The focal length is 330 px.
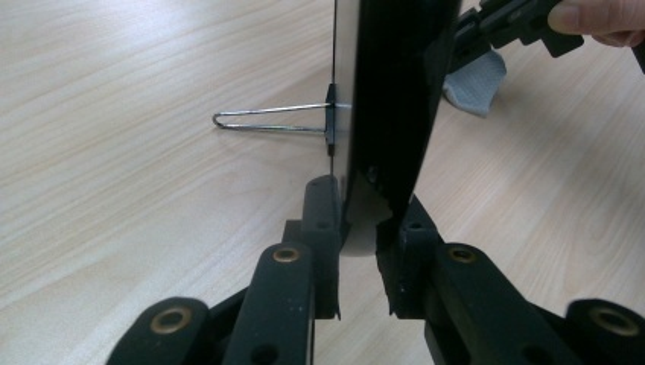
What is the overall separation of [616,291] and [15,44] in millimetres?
411

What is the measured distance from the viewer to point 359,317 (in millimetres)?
172

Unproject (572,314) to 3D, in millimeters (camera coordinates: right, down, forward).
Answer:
(44, 23, 57)

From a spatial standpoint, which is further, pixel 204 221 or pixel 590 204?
pixel 590 204

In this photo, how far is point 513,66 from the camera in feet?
0.973

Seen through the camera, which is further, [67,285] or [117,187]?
[117,187]

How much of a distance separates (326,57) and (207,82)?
0.092 m

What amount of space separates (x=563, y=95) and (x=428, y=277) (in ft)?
1.000

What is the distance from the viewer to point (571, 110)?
0.285 metres

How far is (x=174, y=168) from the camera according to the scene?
190 millimetres

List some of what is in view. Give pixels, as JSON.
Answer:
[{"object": "thin wire stand", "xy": [271, 120]}]

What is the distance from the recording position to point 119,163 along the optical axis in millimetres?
185

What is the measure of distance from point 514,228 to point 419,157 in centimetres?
19.0

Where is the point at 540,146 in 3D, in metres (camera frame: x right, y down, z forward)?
(0.170, -0.028, 0.256)

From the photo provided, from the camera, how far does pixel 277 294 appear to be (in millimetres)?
60

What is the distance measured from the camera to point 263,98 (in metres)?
0.226

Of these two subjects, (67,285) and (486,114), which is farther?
(486,114)

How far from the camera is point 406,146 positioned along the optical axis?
62 mm
